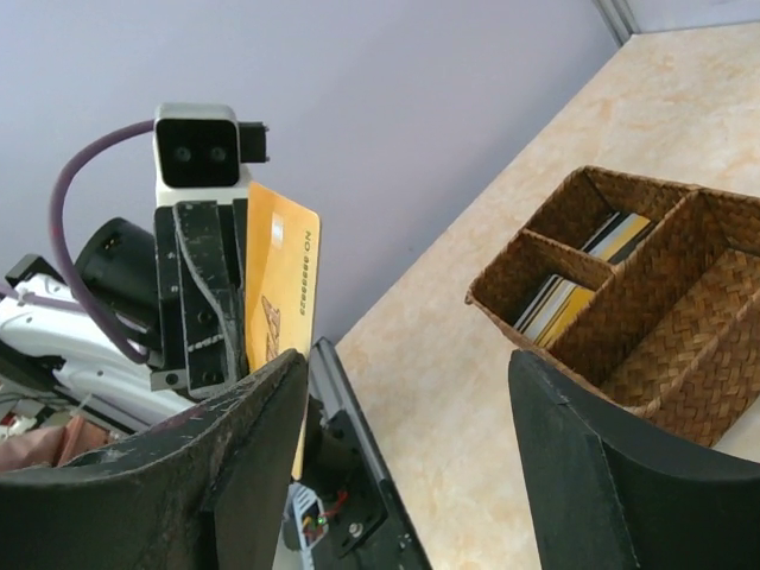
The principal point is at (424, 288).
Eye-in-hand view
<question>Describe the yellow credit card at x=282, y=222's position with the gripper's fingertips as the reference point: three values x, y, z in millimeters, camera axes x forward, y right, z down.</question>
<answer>(12, -41, -41)</answer>
